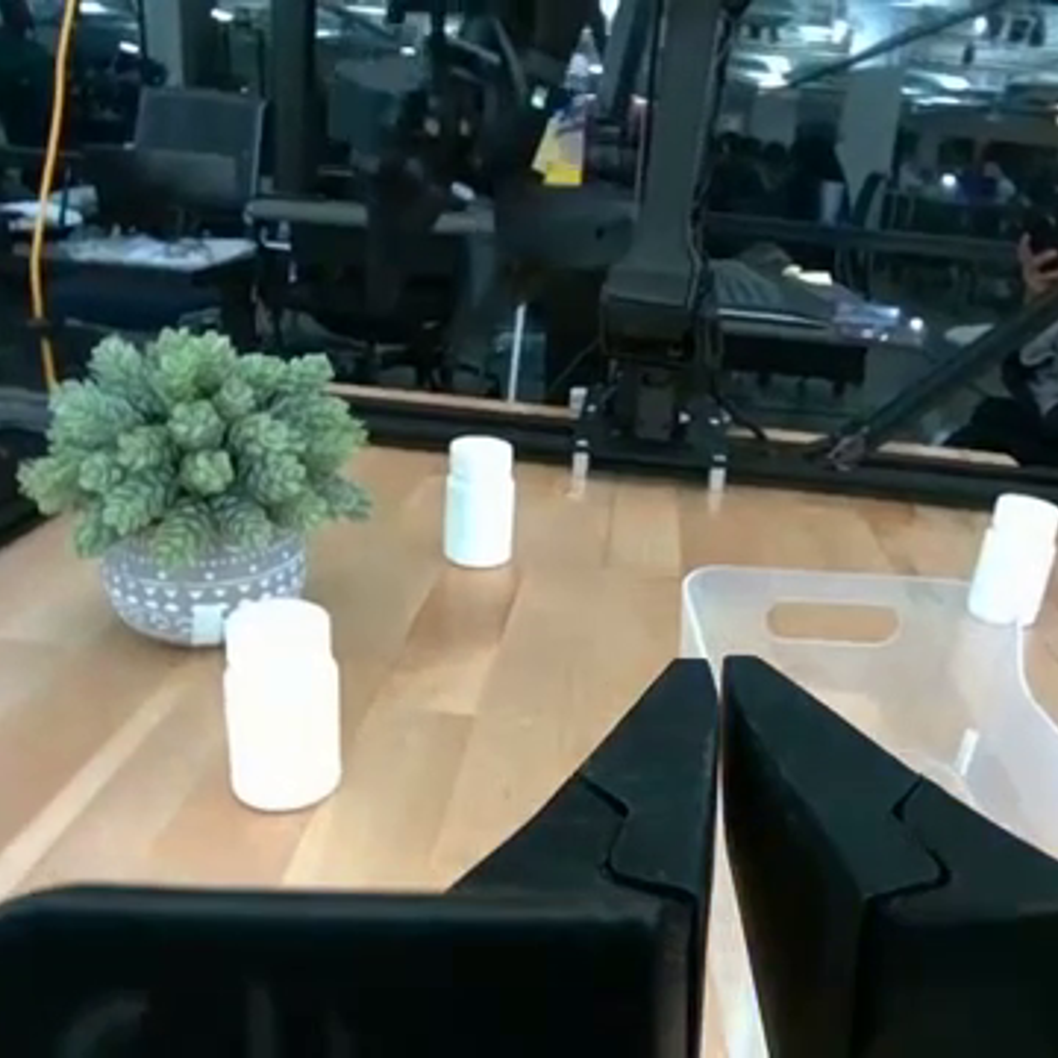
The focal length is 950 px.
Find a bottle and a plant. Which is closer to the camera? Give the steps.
Bottle: at (283, 671), depth ≈ 34.2 cm
Plant: at (204, 436), depth ≈ 40.9 cm
Depths: 34.2 < 40.9
Closer: bottle
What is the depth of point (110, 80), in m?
3.040
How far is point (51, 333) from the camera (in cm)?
215.4
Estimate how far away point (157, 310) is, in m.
2.087
